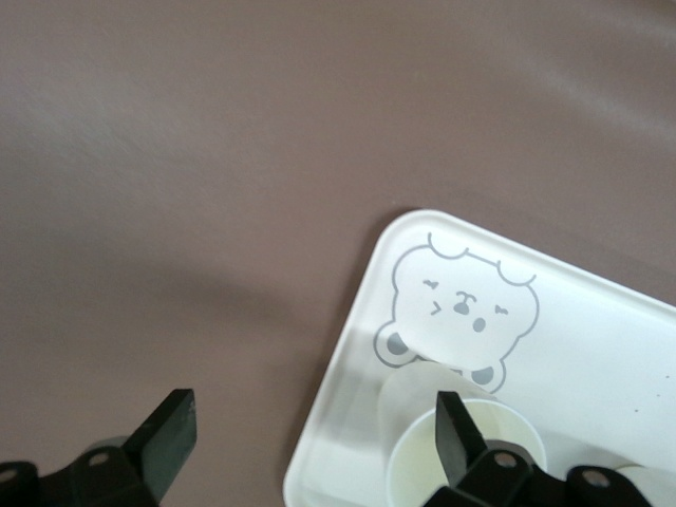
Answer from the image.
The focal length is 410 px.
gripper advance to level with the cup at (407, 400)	0.05 m
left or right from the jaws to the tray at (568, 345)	right
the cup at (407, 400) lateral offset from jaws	right: 0.05 m
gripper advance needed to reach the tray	0.11 m
